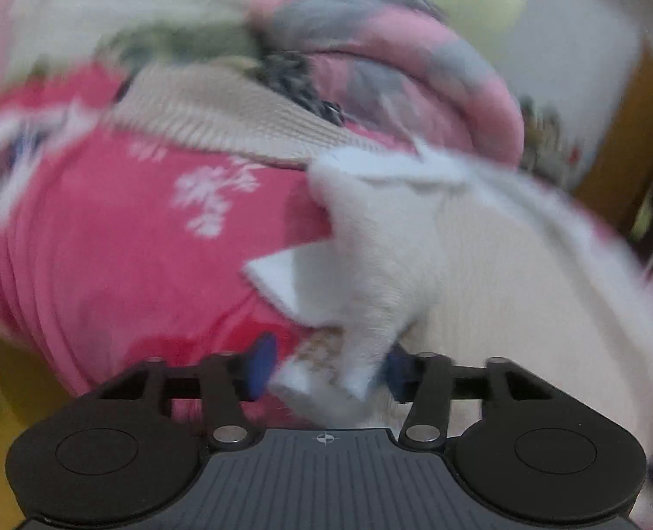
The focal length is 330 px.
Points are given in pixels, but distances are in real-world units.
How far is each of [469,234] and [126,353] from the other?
1.303 ft

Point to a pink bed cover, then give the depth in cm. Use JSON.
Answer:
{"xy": [121, 247], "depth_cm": 20.1}

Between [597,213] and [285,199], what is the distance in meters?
2.698

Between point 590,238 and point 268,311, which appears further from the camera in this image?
point 590,238

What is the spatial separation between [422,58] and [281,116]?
1.466 feet

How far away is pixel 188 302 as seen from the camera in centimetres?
18.7

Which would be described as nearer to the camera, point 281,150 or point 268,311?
point 268,311

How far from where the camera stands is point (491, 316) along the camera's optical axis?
0.261 metres

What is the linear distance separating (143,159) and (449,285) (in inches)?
12.77

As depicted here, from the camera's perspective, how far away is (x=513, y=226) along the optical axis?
0.511 meters

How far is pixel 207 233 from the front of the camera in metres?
0.238

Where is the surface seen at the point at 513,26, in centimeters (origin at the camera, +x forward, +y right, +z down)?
(147.9, 125.2, -159.9)

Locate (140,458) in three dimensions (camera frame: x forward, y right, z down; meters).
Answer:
(0.050, -0.038, 0.040)

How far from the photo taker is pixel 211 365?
9.3 centimetres

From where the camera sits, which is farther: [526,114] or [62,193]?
[526,114]

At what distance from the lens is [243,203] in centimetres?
28.6

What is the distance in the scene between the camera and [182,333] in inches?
6.84

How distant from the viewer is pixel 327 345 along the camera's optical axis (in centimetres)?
18.5

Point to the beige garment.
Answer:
(369,281)
